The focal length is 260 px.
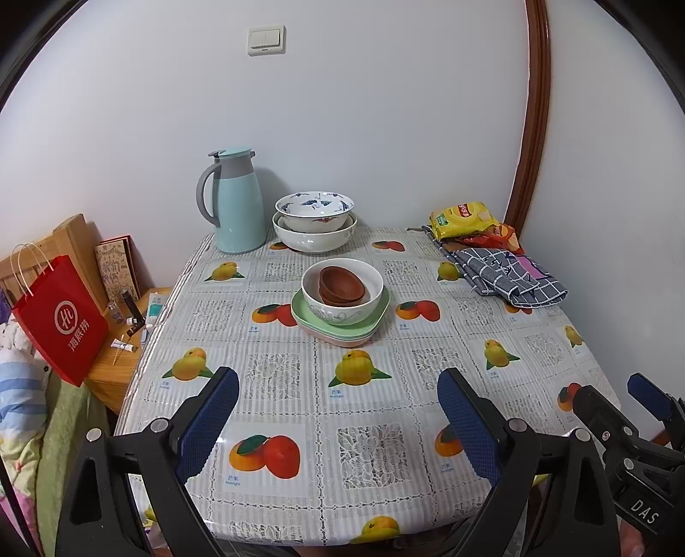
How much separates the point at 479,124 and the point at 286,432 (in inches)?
33.99

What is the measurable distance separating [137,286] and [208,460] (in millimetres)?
714

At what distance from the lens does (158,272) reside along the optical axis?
2.370ft

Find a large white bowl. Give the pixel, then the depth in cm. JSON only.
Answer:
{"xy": [314, 239], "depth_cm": 52.5}

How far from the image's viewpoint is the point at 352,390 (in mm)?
331

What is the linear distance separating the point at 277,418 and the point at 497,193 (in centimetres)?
88.3

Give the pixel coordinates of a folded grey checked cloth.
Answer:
(509, 274)

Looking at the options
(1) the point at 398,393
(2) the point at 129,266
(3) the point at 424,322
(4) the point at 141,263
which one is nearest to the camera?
(1) the point at 398,393

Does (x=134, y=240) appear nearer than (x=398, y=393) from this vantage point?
No

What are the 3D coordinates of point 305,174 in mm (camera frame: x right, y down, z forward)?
(-84, -320, 625)

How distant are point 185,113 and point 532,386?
3.092ft

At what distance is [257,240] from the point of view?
59.4 centimetres

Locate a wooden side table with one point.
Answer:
(115,368)

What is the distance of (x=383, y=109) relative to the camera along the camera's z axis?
0.536 m

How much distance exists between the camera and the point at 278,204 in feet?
1.892

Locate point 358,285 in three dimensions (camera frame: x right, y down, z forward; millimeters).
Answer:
(32, -19, 412)

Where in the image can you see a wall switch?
[266,40]

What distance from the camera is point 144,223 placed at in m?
0.618

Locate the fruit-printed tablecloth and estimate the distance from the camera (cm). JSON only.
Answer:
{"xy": [274, 368], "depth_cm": 35.1}

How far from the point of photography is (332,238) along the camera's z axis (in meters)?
0.535

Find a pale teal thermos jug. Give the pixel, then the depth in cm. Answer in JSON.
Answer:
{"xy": [235, 201], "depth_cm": 50.8}

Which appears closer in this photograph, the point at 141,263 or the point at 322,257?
the point at 322,257

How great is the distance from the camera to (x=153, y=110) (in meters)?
0.425
